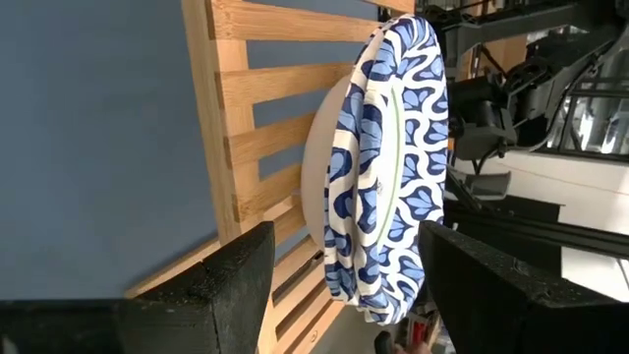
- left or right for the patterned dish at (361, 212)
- Right.
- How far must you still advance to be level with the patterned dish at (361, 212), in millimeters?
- 38 millimeters.
